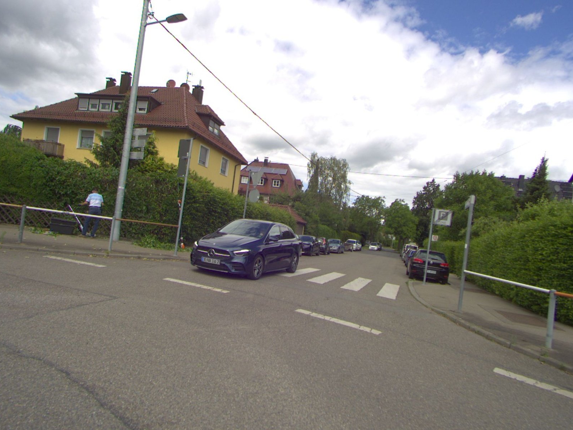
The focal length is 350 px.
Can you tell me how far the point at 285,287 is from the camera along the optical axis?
8417mm

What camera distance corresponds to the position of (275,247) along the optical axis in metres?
9.95

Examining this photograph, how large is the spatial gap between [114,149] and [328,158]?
158 feet

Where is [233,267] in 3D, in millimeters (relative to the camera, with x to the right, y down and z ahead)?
(-1293, 1220, 8462)

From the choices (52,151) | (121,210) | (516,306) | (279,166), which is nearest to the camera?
(516,306)

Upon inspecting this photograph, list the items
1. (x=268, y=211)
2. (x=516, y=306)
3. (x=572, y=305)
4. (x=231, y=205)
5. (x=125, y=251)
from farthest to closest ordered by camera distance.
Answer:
(x=268, y=211) → (x=231, y=205) → (x=516, y=306) → (x=125, y=251) → (x=572, y=305)

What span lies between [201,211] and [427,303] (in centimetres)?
1023

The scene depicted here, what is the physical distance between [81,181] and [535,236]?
47.1 feet

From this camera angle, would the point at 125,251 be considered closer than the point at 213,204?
Yes

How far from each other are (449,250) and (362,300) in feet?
71.3

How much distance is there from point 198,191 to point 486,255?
12544 millimetres

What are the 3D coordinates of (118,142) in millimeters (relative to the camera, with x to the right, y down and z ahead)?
(-8396, -3448, 17363)

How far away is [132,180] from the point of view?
517 inches

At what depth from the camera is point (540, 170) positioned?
2759 cm

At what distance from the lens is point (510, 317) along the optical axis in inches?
339

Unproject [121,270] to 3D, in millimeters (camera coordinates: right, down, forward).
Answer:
(-3657, 1170, 7647)

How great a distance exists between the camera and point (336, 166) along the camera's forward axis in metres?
61.1

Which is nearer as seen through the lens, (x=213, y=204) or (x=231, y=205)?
(x=213, y=204)

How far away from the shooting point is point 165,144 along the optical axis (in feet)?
80.1

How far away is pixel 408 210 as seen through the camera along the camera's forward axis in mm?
76727

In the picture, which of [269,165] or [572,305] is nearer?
[572,305]

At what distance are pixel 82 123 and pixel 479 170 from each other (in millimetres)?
39483

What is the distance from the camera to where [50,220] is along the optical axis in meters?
12.0
